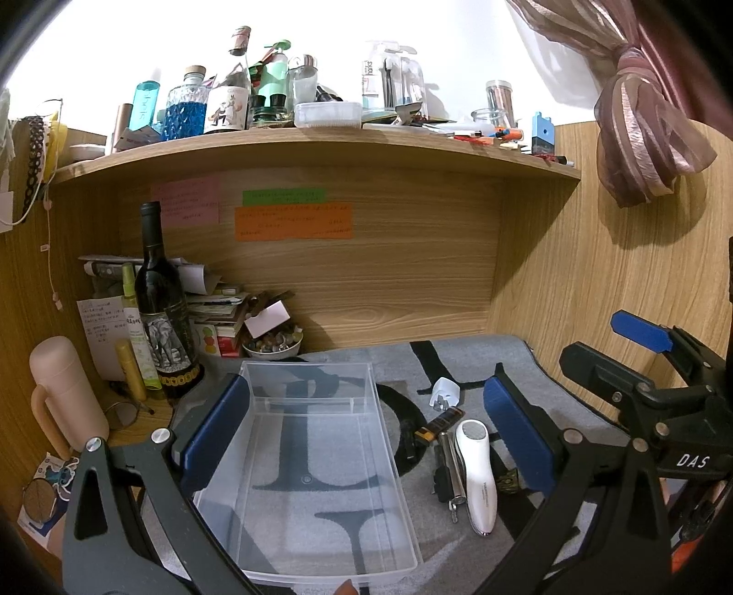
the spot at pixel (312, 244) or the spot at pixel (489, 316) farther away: the spot at pixel (489, 316)
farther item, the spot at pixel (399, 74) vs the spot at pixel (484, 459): the spot at pixel (399, 74)
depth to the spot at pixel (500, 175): 18.0 inches
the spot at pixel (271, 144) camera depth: 9.7 inches
